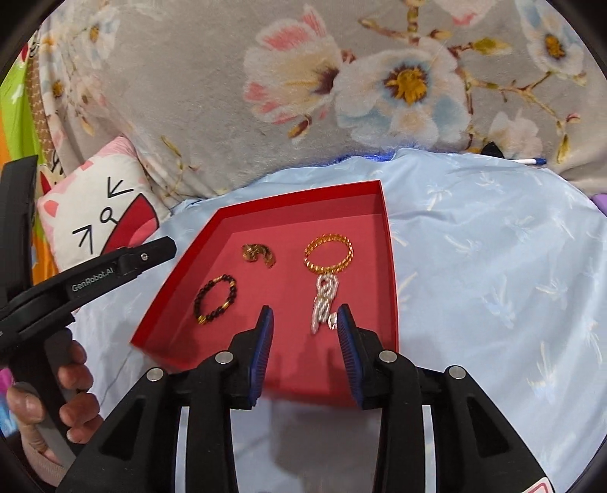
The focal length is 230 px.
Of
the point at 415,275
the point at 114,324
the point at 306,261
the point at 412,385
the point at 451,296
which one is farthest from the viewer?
the point at 114,324

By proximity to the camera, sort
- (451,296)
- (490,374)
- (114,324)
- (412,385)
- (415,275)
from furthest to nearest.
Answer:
(114,324) → (415,275) → (451,296) → (490,374) → (412,385)

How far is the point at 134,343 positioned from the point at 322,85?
0.418 metres

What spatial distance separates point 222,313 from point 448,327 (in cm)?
22.6

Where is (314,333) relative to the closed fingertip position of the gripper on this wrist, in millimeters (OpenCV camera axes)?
(7, 32, 68)

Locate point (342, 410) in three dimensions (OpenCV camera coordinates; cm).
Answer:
(2.7, 11.1, 14.1)

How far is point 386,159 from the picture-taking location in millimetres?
355

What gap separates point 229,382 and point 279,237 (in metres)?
0.261

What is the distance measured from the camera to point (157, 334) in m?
0.212

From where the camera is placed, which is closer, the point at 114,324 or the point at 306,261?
the point at 306,261

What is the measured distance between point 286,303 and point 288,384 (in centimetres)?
8.5

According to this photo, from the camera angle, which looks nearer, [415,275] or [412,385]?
[412,385]

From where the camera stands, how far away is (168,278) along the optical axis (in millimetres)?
241

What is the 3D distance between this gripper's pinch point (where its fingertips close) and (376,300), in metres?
0.098

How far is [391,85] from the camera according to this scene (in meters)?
0.265

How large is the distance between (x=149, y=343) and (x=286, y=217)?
0.242 m

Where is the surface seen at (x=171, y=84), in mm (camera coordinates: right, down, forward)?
(-249, -319, 297)

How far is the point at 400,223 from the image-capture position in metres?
0.267

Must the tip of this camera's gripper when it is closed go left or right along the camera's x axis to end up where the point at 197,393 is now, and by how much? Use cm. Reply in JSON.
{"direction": "left", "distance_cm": 3.4}

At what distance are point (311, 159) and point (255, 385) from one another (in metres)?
0.412

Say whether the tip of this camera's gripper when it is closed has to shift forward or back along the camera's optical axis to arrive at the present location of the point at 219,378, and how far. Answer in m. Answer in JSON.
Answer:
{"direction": "back", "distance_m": 0.064}

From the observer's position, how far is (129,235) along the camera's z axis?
0.427 meters

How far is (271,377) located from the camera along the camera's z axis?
7.01 inches

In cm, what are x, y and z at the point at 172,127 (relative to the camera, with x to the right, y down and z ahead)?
(-27.6, -26.7, 37.8)

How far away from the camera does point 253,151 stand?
0.418 m

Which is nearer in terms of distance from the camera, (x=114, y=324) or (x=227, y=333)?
(x=227, y=333)

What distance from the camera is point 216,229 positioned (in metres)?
0.332
